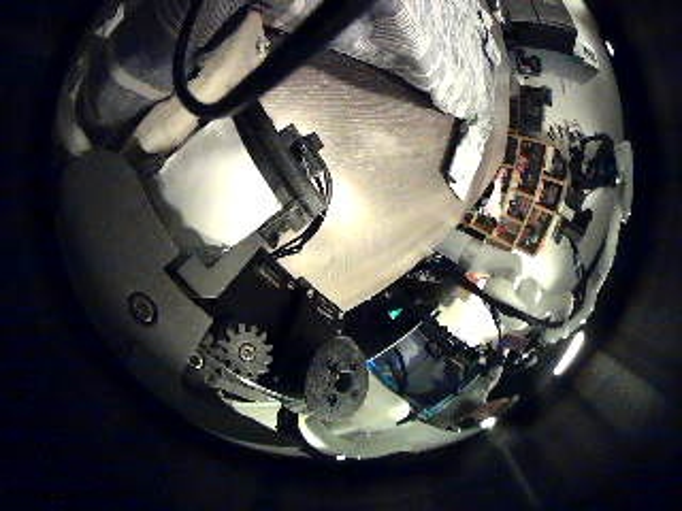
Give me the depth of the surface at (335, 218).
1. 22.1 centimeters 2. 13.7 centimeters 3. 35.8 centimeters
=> 2
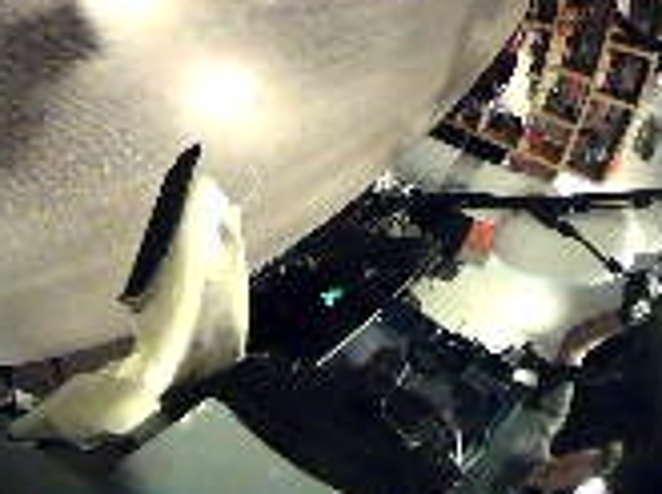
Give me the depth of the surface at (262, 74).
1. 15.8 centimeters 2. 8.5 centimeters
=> 1
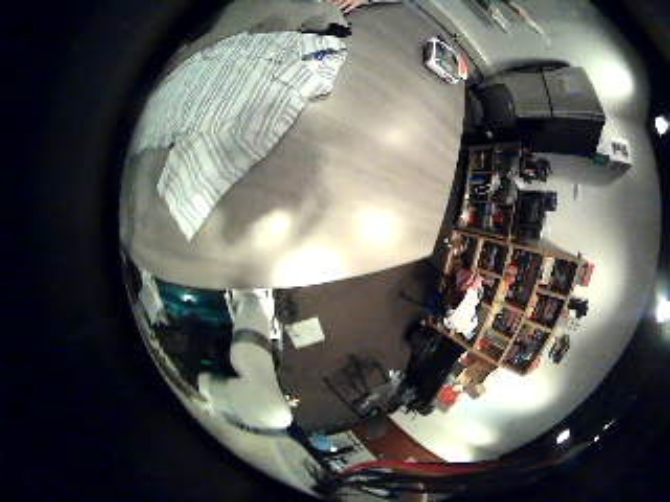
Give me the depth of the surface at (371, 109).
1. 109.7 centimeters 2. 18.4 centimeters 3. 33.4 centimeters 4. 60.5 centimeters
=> 3
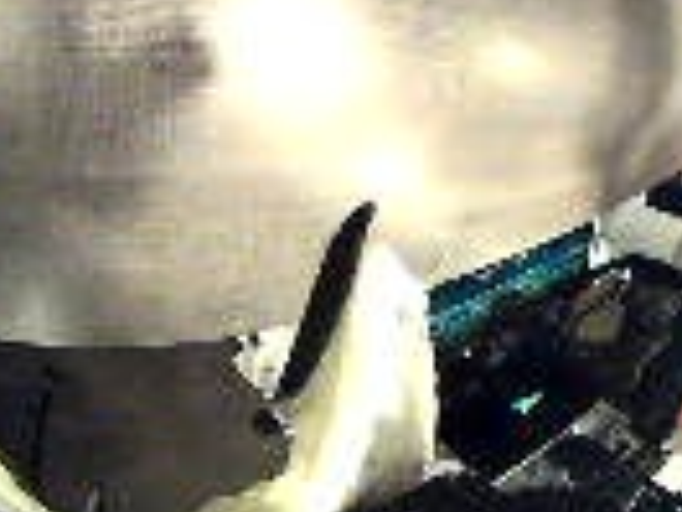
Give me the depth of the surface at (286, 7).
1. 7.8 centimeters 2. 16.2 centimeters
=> 2
